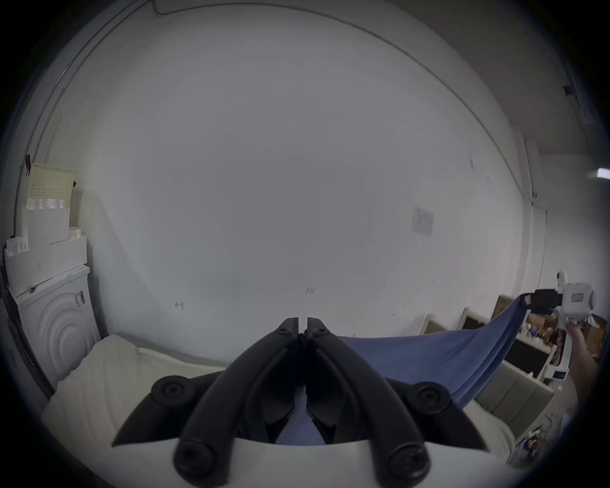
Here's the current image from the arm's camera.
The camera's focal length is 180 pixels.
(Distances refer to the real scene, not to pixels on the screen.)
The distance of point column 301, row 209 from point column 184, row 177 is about 566 mm.
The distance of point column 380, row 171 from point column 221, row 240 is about 887 mm.
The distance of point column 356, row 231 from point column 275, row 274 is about 450 mm.
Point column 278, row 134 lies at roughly 738 mm from the camera.
